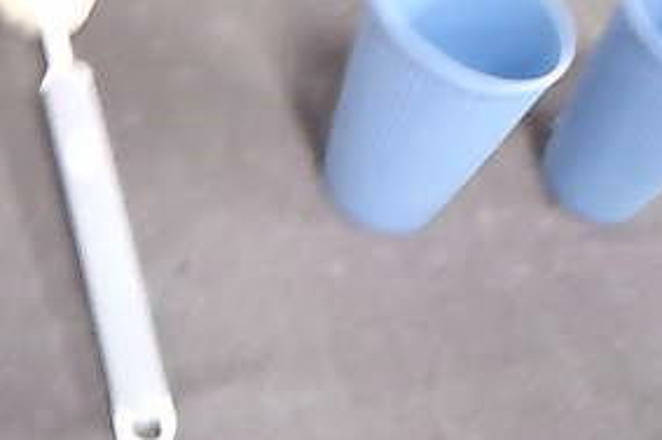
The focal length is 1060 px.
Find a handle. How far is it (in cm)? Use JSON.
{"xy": [141, 401], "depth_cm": 37.3}
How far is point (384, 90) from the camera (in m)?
0.41
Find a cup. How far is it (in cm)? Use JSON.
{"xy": [464, 40], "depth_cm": 46.1}
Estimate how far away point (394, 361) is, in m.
0.43
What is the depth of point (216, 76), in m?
0.49
